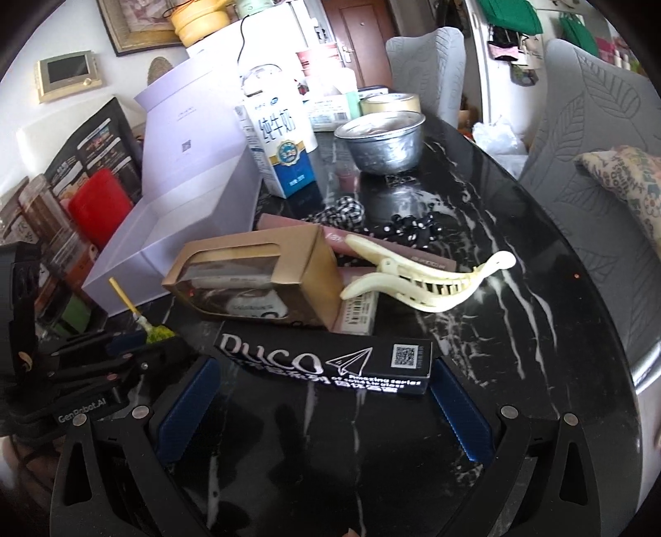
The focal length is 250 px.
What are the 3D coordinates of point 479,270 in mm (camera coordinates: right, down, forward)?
(88, -7, 126)

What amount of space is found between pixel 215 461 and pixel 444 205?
0.26m

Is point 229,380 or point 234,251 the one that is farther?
point 229,380

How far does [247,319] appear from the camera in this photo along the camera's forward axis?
5.36 inches

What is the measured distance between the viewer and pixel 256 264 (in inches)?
4.60

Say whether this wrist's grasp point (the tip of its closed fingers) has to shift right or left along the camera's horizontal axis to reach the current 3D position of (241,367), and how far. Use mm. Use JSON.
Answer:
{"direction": "left", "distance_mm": 55}

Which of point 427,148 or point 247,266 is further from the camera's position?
point 427,148

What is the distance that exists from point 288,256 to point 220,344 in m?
0.07

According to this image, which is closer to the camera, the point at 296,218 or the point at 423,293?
the point at 423,293

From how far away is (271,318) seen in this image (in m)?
0.13

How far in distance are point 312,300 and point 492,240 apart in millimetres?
146

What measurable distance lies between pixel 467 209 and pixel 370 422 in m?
0.18

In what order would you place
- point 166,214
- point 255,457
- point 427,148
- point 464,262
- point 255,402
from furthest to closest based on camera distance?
1. point 166,214
2. point 427,148
3. point 464,262
4. point 255,402
5. point 255,457

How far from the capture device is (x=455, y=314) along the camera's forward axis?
0.443ft

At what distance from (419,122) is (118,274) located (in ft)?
1.10

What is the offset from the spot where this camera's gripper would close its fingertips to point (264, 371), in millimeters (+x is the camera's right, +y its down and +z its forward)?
(-38, 18, 17)

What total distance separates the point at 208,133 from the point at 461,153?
1.229 feet

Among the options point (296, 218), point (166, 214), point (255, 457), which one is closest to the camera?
point (255, 457)

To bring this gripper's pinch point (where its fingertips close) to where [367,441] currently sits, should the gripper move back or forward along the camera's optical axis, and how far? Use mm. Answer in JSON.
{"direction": "back", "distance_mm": 24}

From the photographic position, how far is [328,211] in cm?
19.1

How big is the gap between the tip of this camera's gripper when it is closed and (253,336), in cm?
4.1

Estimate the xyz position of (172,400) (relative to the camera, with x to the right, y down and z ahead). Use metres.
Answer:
(-0.053, 0.041, 0.070)

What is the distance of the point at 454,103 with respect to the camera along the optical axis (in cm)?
38.9

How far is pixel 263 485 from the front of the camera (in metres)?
0.10

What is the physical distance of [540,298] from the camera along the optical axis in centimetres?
11.9

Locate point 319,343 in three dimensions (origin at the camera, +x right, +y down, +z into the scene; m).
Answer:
(-0.003, 0.029, 0.119)

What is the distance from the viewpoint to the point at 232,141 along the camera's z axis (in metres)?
0.32
